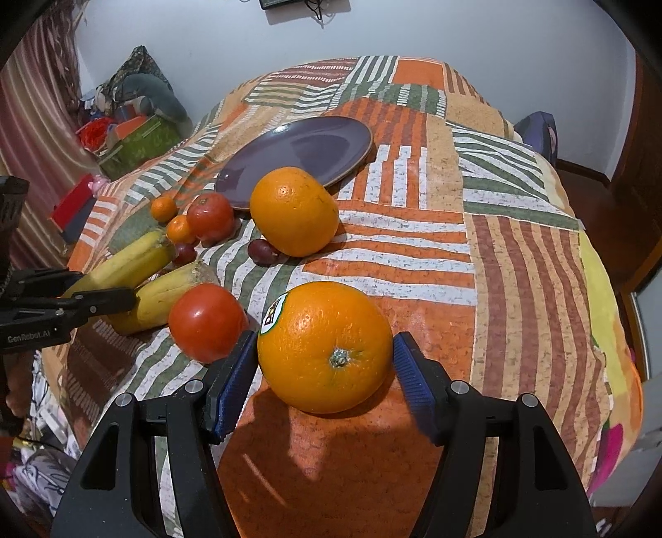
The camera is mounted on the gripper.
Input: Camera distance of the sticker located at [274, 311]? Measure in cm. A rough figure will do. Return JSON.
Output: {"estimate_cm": 10}
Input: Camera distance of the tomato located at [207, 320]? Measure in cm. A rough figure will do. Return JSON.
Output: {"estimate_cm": 12}
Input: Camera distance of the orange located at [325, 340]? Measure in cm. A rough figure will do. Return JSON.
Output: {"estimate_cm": 9}
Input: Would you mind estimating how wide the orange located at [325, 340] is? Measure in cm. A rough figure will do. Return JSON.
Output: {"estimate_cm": 6}
